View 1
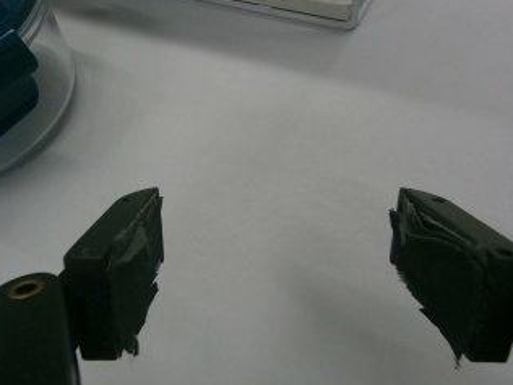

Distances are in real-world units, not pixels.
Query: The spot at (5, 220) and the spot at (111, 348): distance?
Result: 14.4cm
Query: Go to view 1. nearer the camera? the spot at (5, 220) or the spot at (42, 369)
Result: the spot at (42, 369)
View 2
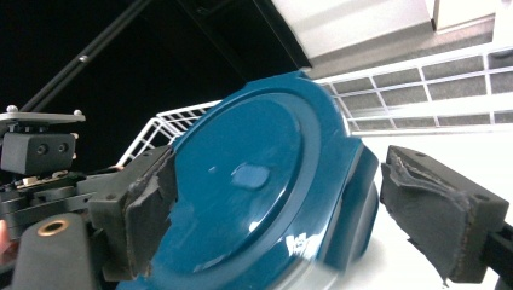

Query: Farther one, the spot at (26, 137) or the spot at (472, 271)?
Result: the spot at (26, 137)
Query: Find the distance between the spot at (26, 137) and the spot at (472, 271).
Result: 27.7cm
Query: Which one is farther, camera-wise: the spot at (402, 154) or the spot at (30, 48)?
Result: the spot at (30, 48)
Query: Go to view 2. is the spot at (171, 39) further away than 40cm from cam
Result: yes
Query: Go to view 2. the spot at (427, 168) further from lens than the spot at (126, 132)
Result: no
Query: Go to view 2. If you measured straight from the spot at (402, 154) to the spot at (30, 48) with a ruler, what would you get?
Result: 104.3cm
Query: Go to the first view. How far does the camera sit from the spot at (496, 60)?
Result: 19.3cm
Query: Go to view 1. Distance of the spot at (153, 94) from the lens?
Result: 20.7cm
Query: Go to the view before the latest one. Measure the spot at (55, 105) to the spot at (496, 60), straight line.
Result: 24.9cm
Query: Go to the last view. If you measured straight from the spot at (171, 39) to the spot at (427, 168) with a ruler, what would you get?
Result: 109.9cm
